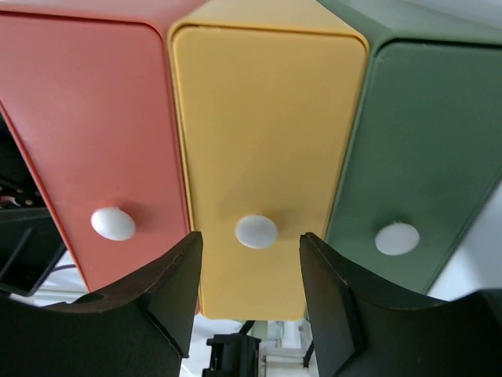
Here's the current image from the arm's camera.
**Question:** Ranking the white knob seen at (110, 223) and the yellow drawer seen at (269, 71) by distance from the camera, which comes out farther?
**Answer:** white knob

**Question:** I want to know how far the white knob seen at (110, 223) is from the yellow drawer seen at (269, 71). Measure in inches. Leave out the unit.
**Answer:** 4.1

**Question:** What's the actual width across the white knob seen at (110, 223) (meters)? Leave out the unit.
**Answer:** 0.020

